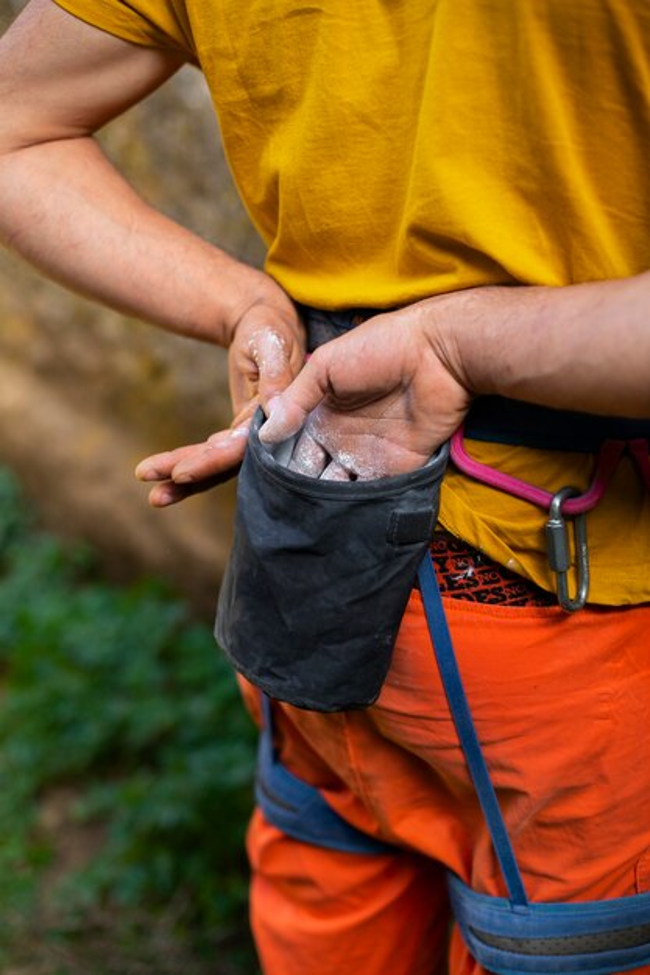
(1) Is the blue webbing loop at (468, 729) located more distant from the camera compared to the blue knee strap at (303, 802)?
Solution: No.
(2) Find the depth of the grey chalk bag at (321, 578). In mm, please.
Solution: 1244 mm or so.
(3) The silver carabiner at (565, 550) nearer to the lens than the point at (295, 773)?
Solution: Yes.
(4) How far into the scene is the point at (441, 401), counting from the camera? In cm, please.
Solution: Around 123.0 cm.
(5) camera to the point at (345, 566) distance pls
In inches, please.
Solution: It's about 48.7 in away.
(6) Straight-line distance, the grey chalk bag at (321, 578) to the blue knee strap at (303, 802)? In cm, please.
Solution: Looks like 36.8 cm.
